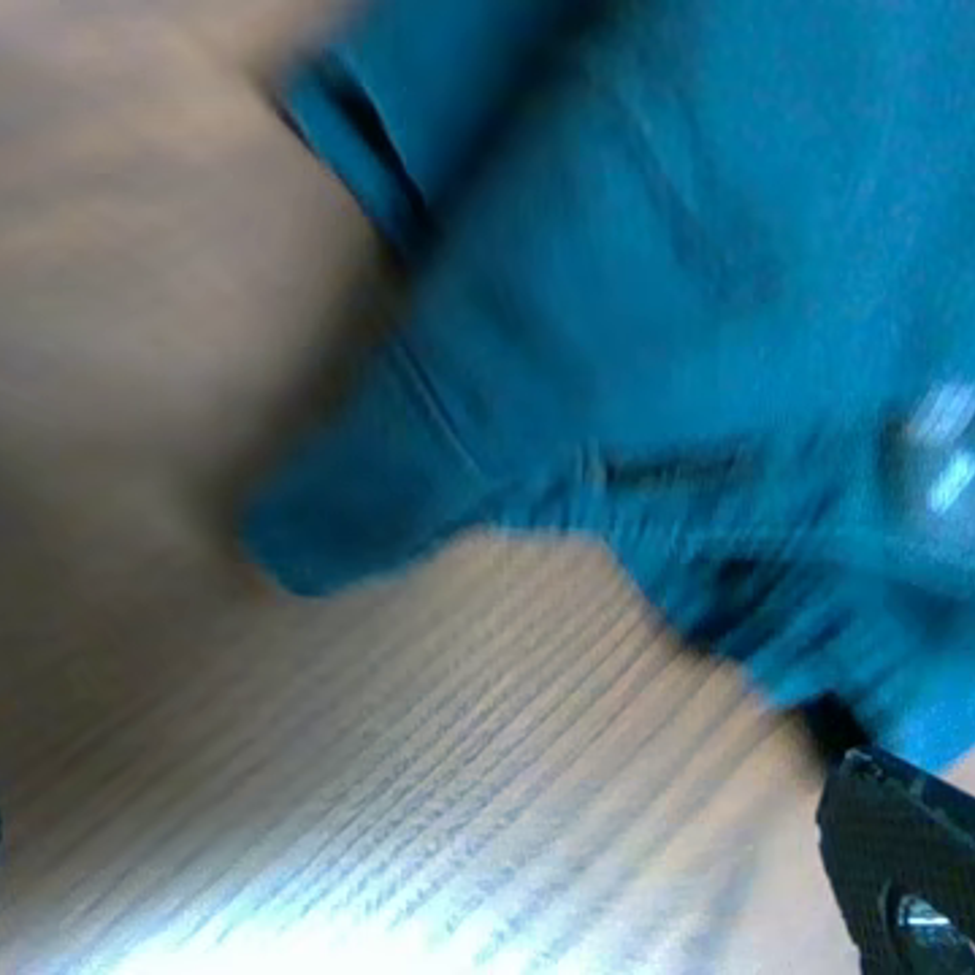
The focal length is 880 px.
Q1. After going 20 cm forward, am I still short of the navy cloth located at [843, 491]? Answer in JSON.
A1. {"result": false}

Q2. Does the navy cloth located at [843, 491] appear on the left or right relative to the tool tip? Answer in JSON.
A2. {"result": "right"}

